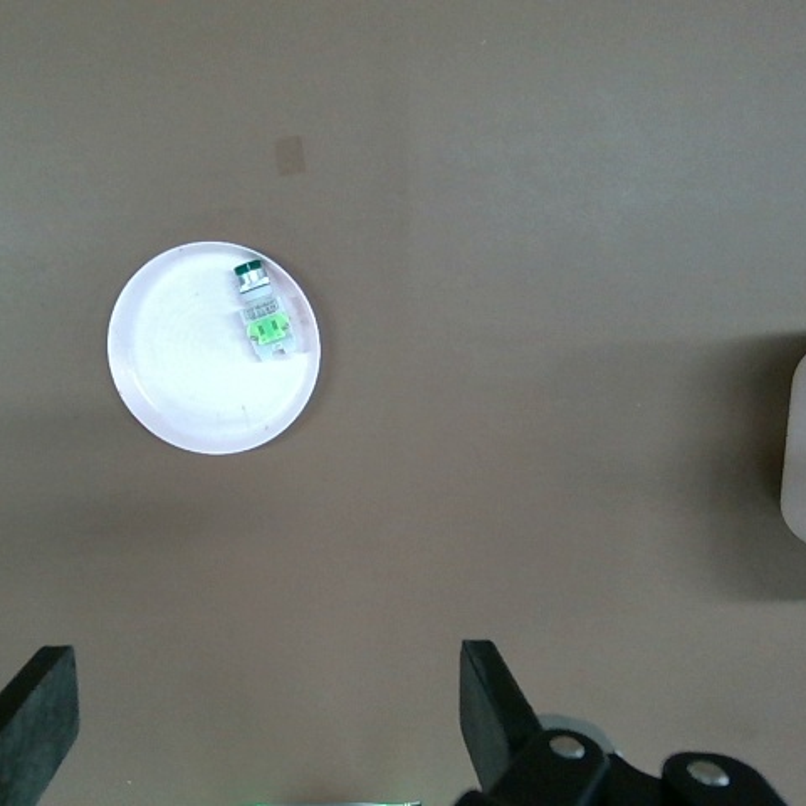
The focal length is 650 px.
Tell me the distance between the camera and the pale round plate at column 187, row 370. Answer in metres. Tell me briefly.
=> Maybe 0.585 meters.
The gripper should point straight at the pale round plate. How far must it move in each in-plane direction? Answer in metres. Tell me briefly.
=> Just 0.104 meters to the left and 0.061 meters up.
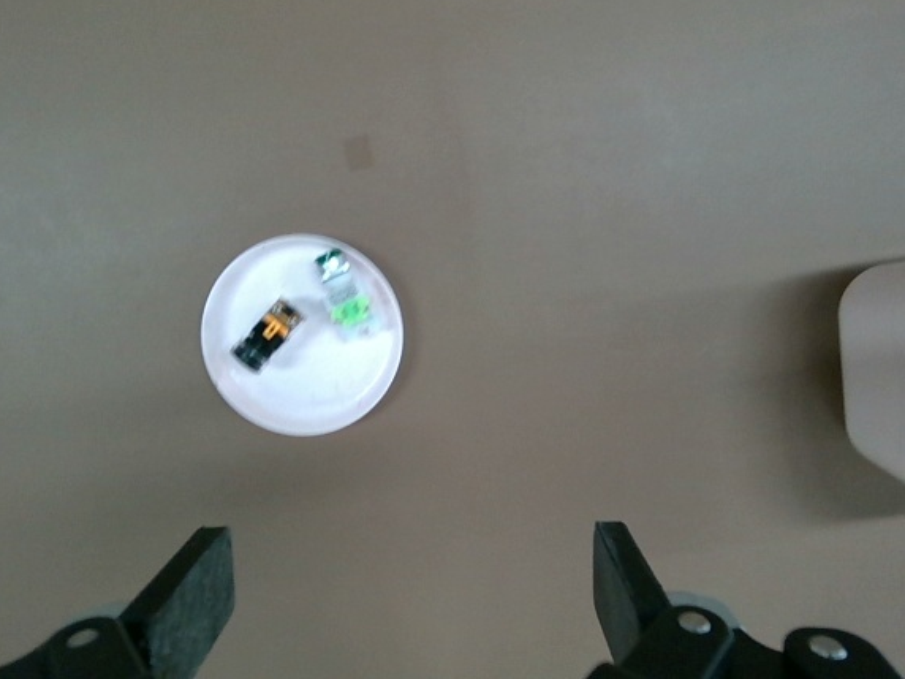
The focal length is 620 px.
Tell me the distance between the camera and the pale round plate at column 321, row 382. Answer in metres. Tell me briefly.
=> Maybe 0.589 meters.
